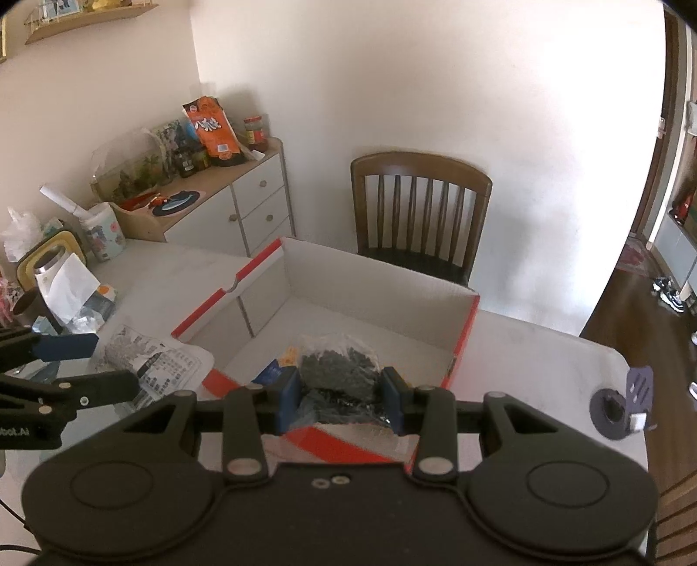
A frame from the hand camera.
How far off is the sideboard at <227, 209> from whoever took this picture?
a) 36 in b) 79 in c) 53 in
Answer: a) 36 in
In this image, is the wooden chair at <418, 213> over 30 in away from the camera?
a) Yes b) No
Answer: a) Yes
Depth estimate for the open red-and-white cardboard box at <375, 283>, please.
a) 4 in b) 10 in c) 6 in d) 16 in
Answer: d) 16 in
